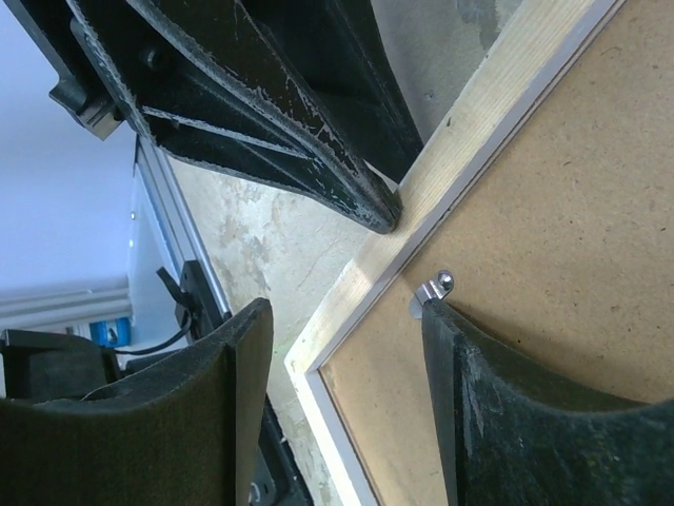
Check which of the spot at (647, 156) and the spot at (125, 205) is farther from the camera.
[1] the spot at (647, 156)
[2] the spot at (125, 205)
2

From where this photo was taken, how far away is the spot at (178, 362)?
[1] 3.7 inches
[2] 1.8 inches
1

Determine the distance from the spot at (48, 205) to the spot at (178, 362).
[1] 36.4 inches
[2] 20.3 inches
2

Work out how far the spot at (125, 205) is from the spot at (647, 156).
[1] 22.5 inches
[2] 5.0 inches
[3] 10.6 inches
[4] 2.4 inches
1

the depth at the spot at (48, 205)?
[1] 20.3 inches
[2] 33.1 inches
1

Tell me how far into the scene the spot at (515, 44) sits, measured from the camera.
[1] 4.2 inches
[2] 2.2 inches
1

